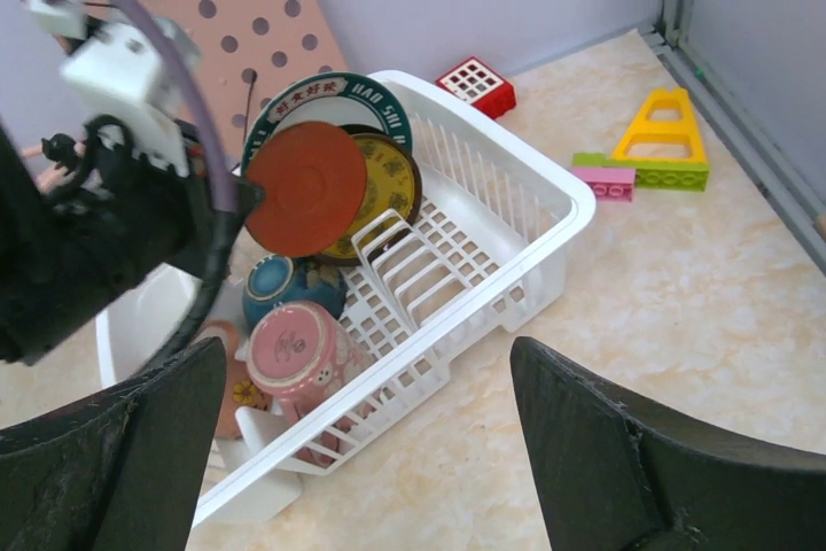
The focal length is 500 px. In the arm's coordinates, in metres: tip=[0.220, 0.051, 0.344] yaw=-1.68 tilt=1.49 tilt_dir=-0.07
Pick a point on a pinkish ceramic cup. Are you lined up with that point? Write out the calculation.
Pinkish ceramic cup: pixel (296, 344)
Spot straight below the gripper: (519, 524)
Gap right in the picture ≈ -0.149 m
Gap up in the picture ≈ 0.128 m
Picture right, in the arm's axes = (cos(yaw), sin(yaw)) = (cos(-1.68), sin(-1.68)) = (-0.109, -0.994)
Picture up, in the arm's axes = (-sin(yaw), cos(yaw)) = (0.994, -0.109)
Move = gap right · picture right + gap up · picture up = -0.149 · (-0.109, -0.994) + 0.128 · (0.994, -0.109) = (0.143, 0.134) m
New position = tip + move = (0.220, 0.051) + (0.143, 0.134) = (0.363, 0.185) m
Length of the move = √(0.143² + 0.134²) = 0.196 m
Lined up (within 0.02 m)? 0.196 ≥ 0.02, so no
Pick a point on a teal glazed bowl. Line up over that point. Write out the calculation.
Teal glazed bowl: pixel (290, 288)
Spot straight below the gripper: (519, 524)
Gap right in the picture ≈ -0.190 m
Gap up in the picture ≈ 0.223 m
Picture right, in the arm's axes = (cos(yaw), sin(yaw)) = (cos(-1.68), sin(-1.68)) = (-0.109, -0.994)
Picture up, in the arm's axes = (-sin(yaw), cos(yaw)) = (0.994, -0.109)
Move = gap right · picture right + gap up · picture up = -0.190 · (-0.109, -0.994) + 0.223 · (0.994, -0.109) = (0.242, 0.165) m
New position = tip + move = (0.220, 0.051) + (0.242, 0.165) = (0.462, 0.216) m
Length of the move = √(0.242² + 0.165²) = 0.293 m
Lined up before the move (within 0.02 m)? 0.293 ≥ 0.02, so no
